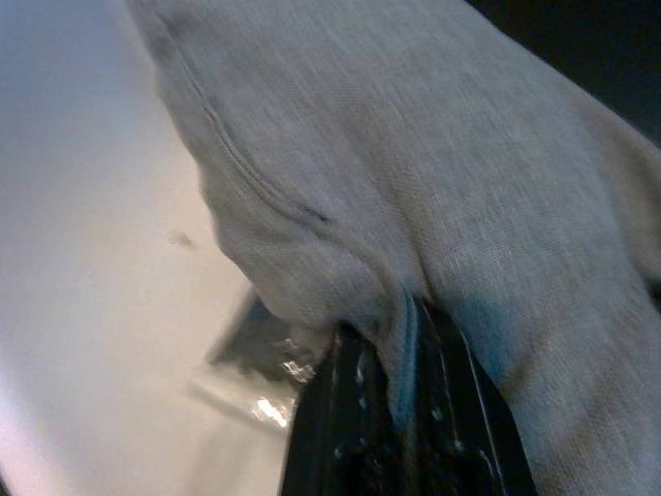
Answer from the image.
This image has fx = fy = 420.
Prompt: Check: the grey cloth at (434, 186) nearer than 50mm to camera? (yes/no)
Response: No.

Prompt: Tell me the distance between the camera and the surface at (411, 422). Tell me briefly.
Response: 74mm from the camera.

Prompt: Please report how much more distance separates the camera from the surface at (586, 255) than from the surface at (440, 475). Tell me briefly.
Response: Roughly 40mm farther from the camera.

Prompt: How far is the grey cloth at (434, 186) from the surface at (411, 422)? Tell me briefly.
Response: Approximately 54mm.

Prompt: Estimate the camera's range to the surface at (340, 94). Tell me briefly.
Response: 114mm from the camera.

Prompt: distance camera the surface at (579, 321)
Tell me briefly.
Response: Maybe 97mm.

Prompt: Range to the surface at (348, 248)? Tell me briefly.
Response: Its depth is about 96mm.

